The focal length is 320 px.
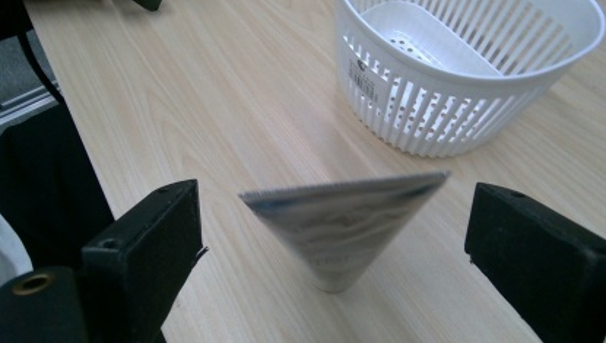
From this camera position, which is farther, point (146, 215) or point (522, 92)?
point (522, 92)

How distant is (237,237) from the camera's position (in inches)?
9.18

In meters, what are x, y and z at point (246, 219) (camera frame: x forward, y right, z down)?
(0.238, -0.043, 0.036)

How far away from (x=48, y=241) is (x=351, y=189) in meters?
0.367

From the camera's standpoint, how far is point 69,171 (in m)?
0.341

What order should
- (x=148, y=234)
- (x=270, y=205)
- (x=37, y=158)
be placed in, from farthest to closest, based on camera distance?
(x=37, y=158)
(x=270, y=205)
(x=148, y=234)

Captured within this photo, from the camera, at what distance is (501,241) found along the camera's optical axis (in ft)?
0.267

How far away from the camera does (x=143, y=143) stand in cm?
27.1

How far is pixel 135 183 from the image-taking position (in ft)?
0.839

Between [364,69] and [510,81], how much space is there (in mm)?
82

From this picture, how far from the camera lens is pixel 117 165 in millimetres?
263

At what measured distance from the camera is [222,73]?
0.982 feet

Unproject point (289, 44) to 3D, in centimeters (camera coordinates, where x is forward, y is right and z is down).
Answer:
(31.0, -1.3, -12.4)

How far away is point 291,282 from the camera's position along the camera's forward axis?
218 mm

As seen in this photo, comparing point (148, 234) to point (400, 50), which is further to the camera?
point (400, 50)

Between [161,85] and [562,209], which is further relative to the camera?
[161,85]

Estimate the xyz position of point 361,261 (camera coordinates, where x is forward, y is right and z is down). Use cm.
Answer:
(14.7, 2.7, 4.2)

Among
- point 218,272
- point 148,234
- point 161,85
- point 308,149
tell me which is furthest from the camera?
point 161,85

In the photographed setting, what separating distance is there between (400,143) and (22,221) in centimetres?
37.7

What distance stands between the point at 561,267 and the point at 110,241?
0.296ft

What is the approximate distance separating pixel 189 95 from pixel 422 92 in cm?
20.1

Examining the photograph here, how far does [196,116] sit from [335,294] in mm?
188

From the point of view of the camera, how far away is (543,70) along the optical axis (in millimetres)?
155
